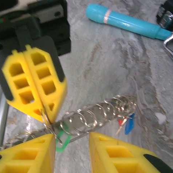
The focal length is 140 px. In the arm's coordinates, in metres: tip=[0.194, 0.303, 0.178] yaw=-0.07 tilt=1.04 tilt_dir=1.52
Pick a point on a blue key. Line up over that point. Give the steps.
Blue key: at (129, 124)
Where the gripper would land: (76, 164)
Gap right in the picture ~ 0.095 m
Gap up in the picture ~ 0.059 m
Picture right, in the arm's axes = (cos(yaw), sin(yaw)) = (cos(-0.07), sin(-0.07)) = (0.998, -0.070)
Picture up, in the arm's axes = (-sin(yaw), cos(yaw)) = (0.070, 0.998)
Move = gap right * picture right + gap up * picture up = 0.095 * (0.998, -0.070) + 0.059 * (0.070, 0.998) = (0.099, 0.052) m
Target = tip + move = (0.194, 0.303) + (0.099, 0.052) = (0.293, 0.355) m
Length of the move = sqrt(0.099**2 + 0.052**2) = 0.112 m
Lined up before moving (within 0.02 m)? 0.112 >= 0.02, so no
